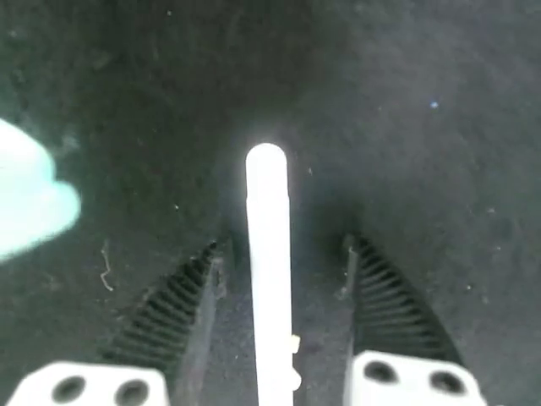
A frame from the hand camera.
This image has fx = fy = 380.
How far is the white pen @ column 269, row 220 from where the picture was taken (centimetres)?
12.3
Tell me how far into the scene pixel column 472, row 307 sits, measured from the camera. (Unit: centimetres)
13.6
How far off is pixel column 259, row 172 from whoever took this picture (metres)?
0.117
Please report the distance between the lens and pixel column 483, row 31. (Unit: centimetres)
10.2
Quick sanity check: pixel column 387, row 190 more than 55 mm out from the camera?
yes
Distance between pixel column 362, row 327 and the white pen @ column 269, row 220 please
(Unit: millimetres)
44
